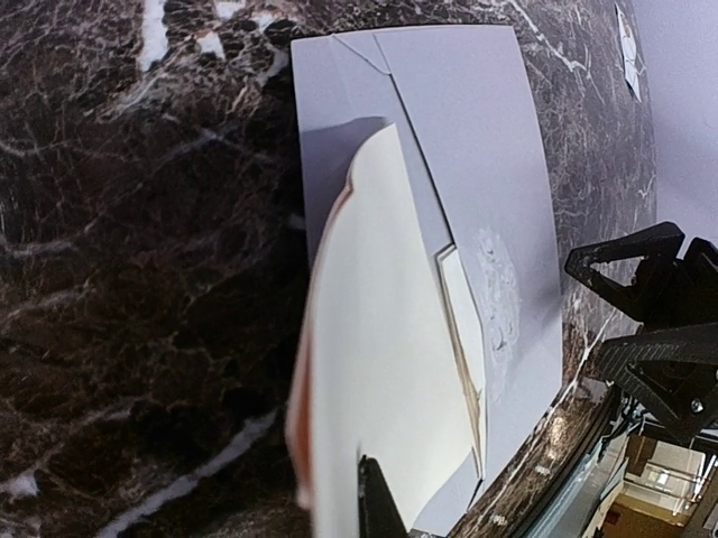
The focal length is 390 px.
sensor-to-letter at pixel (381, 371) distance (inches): 4
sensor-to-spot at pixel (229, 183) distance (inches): 3
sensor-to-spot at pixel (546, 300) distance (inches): 7
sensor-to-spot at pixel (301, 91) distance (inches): 3
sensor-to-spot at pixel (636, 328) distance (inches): 17
